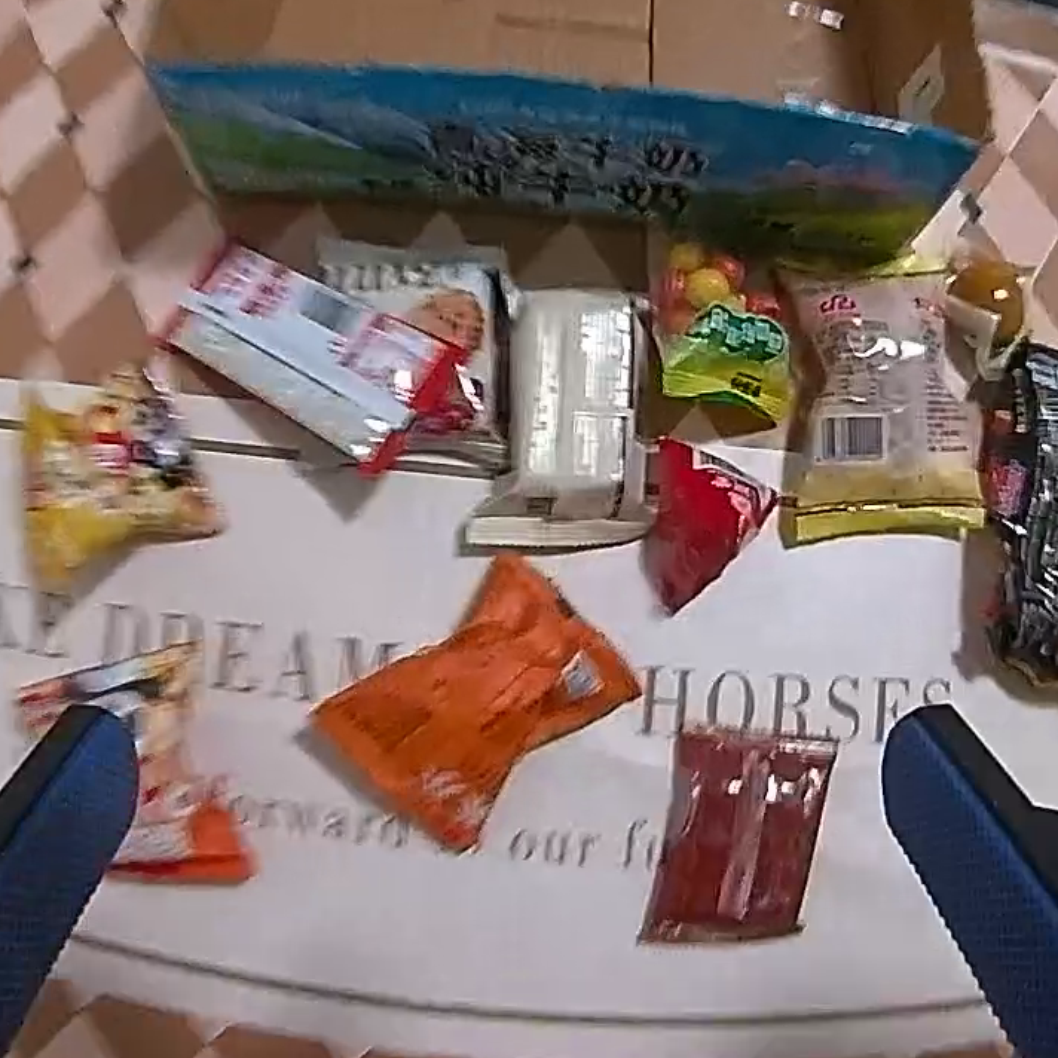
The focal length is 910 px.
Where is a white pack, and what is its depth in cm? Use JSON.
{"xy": [568, 416], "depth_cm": 37.4}
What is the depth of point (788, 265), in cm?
41.4
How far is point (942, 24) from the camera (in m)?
0.361
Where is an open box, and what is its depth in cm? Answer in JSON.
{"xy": [575, 134], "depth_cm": 35.3}
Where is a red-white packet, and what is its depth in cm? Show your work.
Pixel: (323, 364)
Edges: (275, 407), (349, 295)
Apparent span = √((349 - 275)² + (407 - 295)²) = 134 px
Actual span ≈ 5.8 cm
Depth = focal length × actual span / apparent span = 910 × 5.8 / 134 = 39.4 cm
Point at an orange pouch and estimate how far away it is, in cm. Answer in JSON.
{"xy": [479, 714], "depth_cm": 33.5}
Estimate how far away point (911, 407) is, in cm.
38.1
